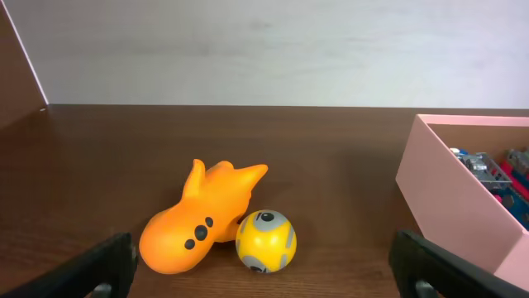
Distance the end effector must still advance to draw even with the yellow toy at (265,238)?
0.109 metres more.
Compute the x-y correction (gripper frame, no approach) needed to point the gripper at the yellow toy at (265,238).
In the gripper frame, pointing the fingers straight at the yellow toy at (265,238) calls for a shift of 0.001 metres to the right and 0.105 metres down.
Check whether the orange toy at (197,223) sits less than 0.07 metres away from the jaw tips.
no
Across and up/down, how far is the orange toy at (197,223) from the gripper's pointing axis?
Move 0.061 metres to the left and 0.096 metres down.
